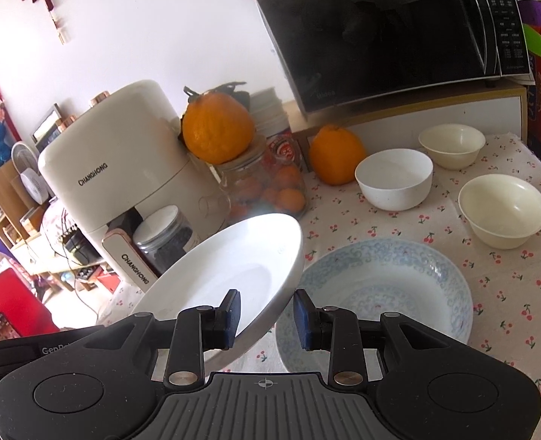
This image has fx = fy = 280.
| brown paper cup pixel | Not in frame |
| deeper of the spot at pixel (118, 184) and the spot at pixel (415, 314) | The spot at pixel (118, 184) |
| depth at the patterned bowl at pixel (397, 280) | 0.26 metres |
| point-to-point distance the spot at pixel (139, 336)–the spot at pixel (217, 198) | 0.32 metres |
